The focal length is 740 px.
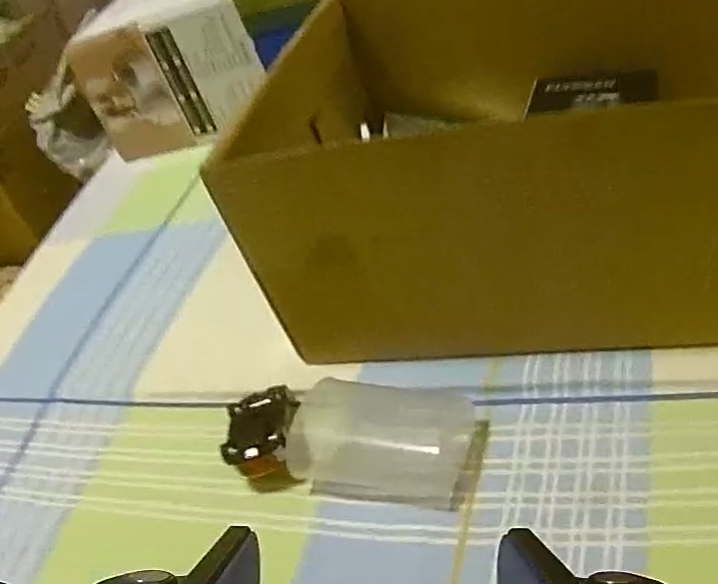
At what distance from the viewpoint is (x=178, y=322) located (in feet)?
1.54

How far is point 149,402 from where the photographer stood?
0.42 metres

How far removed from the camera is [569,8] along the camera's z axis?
0.43 metres

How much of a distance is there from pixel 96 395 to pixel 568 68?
36.6 cm

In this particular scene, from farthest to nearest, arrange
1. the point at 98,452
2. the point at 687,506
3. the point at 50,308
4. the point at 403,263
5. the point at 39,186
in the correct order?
the point at 39,186, the point at 50,308, the point at 98,452, the point at 403,263, the point at 687,506

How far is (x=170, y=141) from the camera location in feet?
2.17

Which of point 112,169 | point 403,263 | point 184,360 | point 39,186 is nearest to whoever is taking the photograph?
point 403,263

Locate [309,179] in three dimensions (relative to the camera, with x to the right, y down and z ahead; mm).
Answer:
(-21, -47, 308)

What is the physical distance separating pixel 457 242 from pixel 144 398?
220 millimetres

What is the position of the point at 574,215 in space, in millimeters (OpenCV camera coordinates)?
(85, -31, 287)

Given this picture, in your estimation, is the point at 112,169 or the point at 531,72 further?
the point at 112,169

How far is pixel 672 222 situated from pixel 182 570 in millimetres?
263

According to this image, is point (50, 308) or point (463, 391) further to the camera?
point (50, 308)

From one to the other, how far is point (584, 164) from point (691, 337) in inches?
4.20

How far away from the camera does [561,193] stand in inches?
11.07

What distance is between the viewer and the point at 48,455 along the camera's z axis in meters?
0.42

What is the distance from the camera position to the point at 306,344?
0.39m

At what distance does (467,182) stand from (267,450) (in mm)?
150

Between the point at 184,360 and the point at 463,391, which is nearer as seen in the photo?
the point at 463,391

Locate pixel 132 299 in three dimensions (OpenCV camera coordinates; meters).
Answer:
(-0.159, 0.004, 0.508)

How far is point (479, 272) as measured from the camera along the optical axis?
32.2cm

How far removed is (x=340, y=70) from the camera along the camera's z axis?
456 mm

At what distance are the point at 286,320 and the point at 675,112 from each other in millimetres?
215
